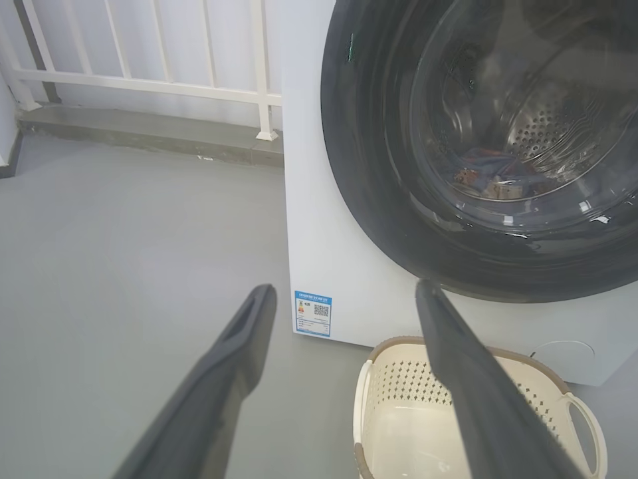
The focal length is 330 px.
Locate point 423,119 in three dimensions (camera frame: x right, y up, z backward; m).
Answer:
(0.118, 0.137, -0.354)

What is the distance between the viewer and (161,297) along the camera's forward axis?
2.369 feet

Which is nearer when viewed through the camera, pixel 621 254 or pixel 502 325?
pixel 621 254

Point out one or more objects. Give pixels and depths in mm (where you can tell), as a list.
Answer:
- washing machine [323,253]: 488 mm
- drum [548,126]
- clothes [489,183]: 374 mm
- door [369,187]: 380 mm

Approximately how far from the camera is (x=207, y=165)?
48.92 inches

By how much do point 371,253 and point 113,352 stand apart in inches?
19.57

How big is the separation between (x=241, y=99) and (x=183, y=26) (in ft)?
0.928

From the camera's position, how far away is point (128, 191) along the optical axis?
43.02 inches

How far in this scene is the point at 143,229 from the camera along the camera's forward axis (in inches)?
36.13

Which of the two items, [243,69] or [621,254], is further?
[243,69]

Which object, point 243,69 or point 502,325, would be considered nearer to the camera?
point 502,325

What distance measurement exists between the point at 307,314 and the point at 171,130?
108.0cm

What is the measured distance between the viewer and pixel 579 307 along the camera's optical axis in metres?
0.428

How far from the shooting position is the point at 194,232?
0.913 meters

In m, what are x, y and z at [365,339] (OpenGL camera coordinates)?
(0.085, -0.181, -0.582)

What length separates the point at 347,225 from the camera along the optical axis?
17.58 inches

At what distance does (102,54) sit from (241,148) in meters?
0.592

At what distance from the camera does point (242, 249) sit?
85.7 centimetres
